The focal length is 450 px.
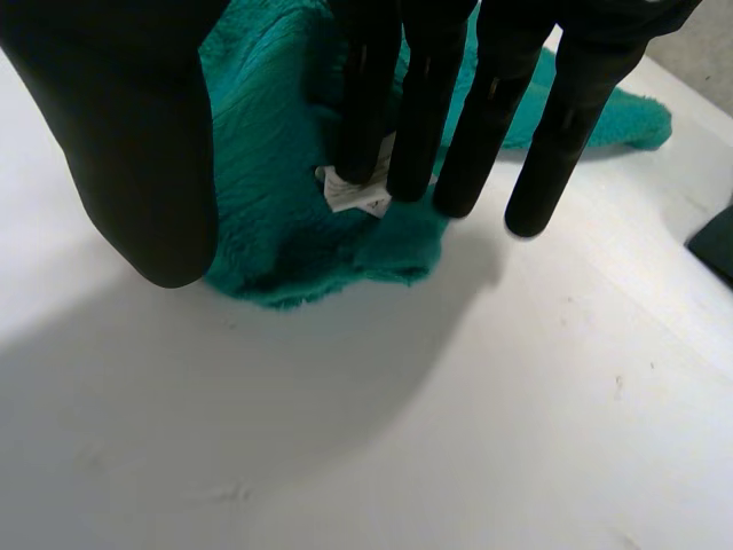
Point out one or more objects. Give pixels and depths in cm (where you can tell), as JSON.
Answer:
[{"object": "white label", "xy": [349, 193], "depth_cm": 13.6}, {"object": "bunched cloth", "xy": [285, 150]}]

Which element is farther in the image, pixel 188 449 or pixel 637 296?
pixel 637 296

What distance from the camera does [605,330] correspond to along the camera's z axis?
0.572ft

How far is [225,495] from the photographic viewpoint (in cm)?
10.1

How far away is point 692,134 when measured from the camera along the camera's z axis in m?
0.41

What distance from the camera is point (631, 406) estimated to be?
15.5 centimetres

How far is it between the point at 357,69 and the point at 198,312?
77mm

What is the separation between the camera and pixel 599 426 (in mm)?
145

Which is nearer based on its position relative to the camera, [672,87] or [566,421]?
[566,421]

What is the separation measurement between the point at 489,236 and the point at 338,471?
0.11 m

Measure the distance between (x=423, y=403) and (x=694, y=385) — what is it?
12.4cm

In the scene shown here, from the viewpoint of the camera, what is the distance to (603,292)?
0.19m

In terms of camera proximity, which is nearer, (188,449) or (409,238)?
(188,449)

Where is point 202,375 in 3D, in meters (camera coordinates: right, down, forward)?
(-0.040, 0.026, 0.112)

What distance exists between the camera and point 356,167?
131 mm

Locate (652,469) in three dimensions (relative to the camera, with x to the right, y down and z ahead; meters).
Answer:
(0.093, 0.063, 0.143)

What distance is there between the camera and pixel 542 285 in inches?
6.92

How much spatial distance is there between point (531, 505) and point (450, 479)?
0.081ft
